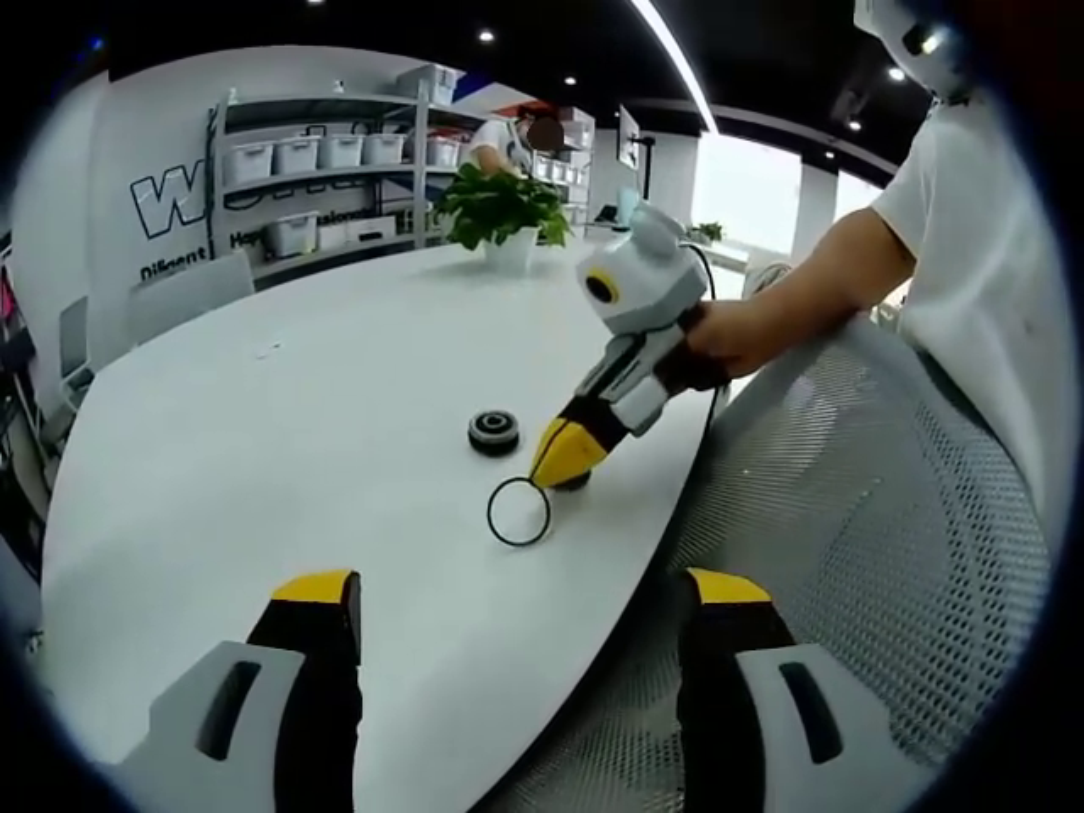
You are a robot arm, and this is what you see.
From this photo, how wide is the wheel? 4.2 centimeters
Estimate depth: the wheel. 29.0 centimeters
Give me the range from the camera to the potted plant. 79.6 centimeters
